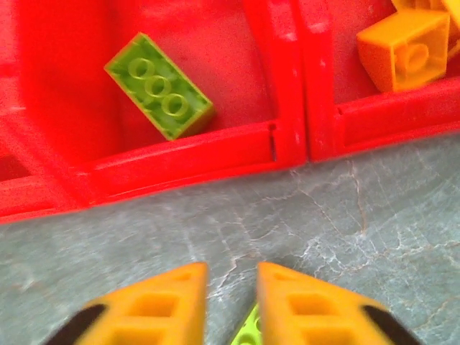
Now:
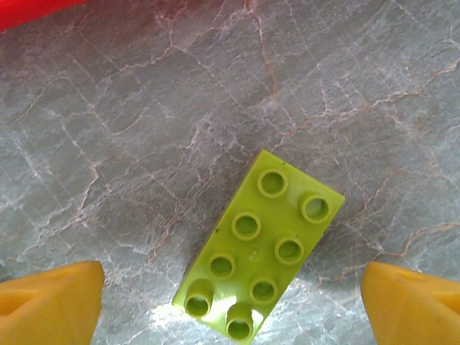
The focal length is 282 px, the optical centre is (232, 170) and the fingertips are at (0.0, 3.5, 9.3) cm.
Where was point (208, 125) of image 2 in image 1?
[317, 244]
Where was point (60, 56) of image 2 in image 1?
[225, 185]
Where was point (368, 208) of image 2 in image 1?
[431, 322]
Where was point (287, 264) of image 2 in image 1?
out of view
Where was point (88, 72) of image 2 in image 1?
[242, 197]
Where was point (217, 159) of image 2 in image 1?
[321, 268]
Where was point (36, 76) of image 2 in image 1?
[207, 195]
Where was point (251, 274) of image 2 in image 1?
out of view
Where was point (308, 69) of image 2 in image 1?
[389, 216]
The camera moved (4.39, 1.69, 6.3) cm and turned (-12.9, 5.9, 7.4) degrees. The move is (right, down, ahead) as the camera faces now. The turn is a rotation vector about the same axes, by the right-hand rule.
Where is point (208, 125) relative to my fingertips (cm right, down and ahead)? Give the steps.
Same point in image 1: (317, 244)
Lens distortion: small
Corrected for the turn = (317, 244) rotated by (12.9, -5.9, -7.4) degrees = (289, 169)
Disparity in x = 289 − 208 = 81 px
Pixels from centre = 289 − 232 = 57 px
Depth = (focal length × move right − pixels from centre × move ahead) ÷ disparity = (282 × 4.39 − 57 × 6.3) ÷ 81 = (1237.98 − 359.1) ÷ 81 = 878.88 ÷ 81 = 10.9 cm
Right of the camera = (x − centre x) × depth ÷ focal length = (208 − 232) × 10.9 ÷ 282 = -0.9 cm
Down from the camera = (y − centre y) × depth ÷ focal length = (125 − 170) × 10.9 ÷ 282 = -1.7 cm
From the fingertips = (right, down, depth) − fingertips = (-0.9, -1.7, 10.9) − (0.0, 3.5, 9.3) = (-0.9, -5.2, 1.6) cm
Between the fingers? no
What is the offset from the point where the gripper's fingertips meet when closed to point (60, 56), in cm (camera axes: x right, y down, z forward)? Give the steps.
Same point in image 1: (225, 185)
Lens distortion: small
Corrected for the turn = (225, 185) rotated by (12.9, -5.9, -7.4) degrees = (193, 124)
Disparity in x = 193 − 60 = 133 px
Pixels from centre = 193 − 232 = -39 px
Depth = (focal length × move right − pixels from centre × move ahead) ÷ disparity = (282 × 4.39 − (-39) × 6.3) ÷ 133 = (1237.98 − (-245.7)) ÷ 133 = 1483.68 ÷ 133 = 11.2 cm
Right of the camera ≈ -7.0 cm
Down from the camera ≈ -4.6 cm
From the fingertips = (right, down, depth) − fingertips = (-7.0, -4.6, 11.2) − (0.0, 3.5, 9.3) = (-7.0, -8.1, 1.9) cm
Between the fingers? no
